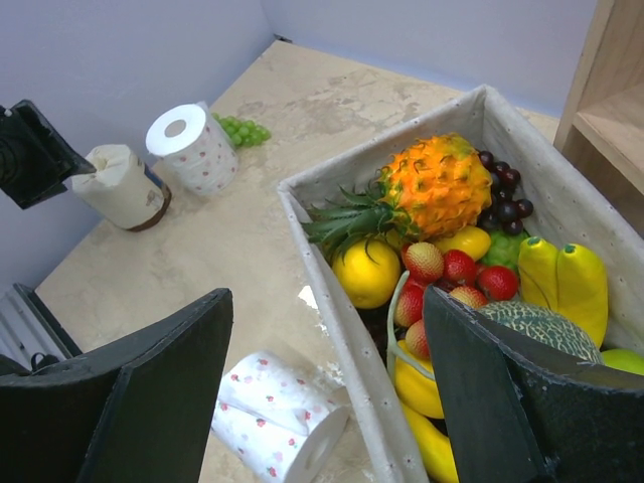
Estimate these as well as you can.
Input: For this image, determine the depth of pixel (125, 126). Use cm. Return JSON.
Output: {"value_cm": 74.4}
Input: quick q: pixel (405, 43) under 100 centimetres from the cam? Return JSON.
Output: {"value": true}
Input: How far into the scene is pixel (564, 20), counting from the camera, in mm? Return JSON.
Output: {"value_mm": 485}
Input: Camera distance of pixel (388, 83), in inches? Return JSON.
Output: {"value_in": 27.9}
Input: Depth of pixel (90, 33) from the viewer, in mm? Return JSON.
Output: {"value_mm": 637}
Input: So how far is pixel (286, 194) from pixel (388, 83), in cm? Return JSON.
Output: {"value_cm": 41.0}
